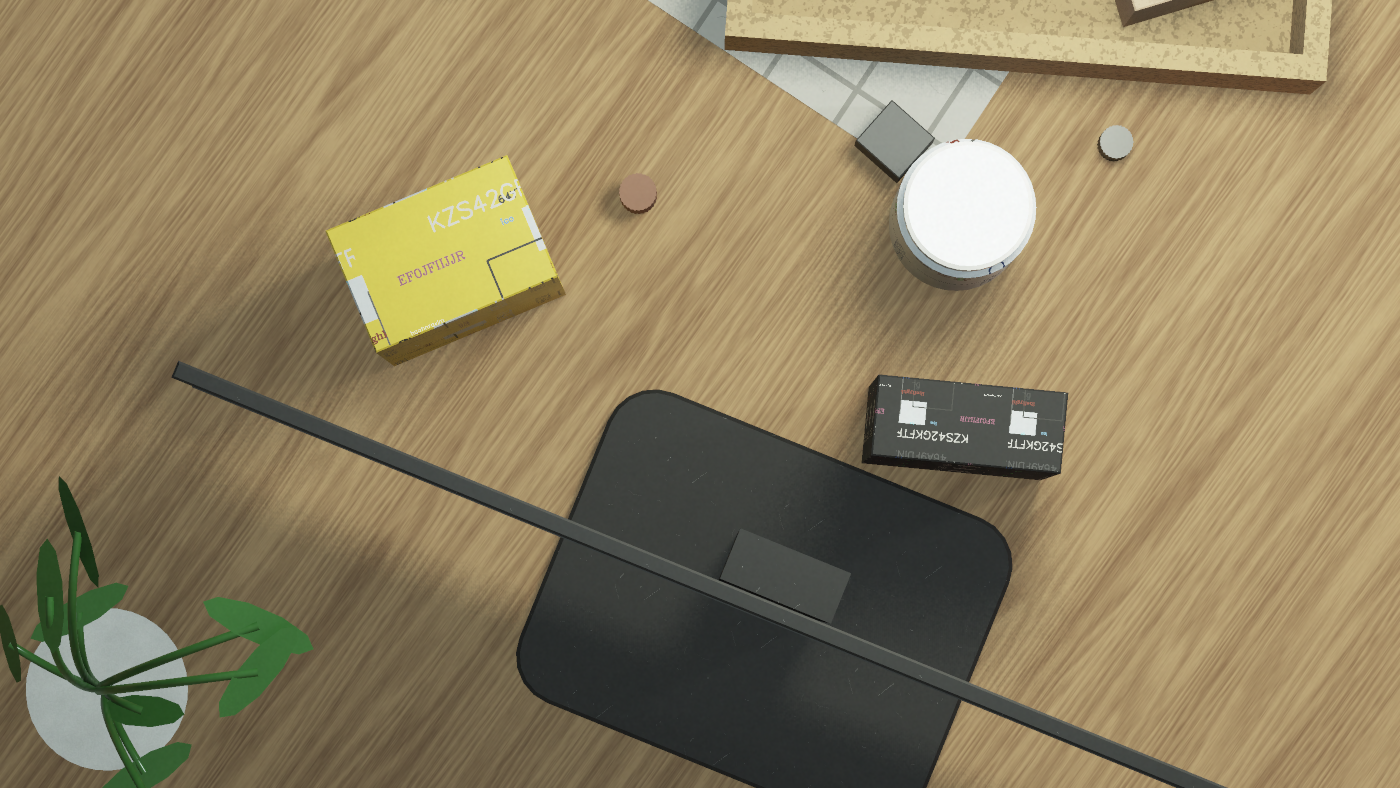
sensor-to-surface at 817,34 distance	2.81m.
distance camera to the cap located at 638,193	2.86m.
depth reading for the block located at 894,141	2.85m.
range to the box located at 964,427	2.72m.
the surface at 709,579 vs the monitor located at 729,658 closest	The surface at 709,579.
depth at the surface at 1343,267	2.89m.
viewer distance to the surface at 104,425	2.88m.
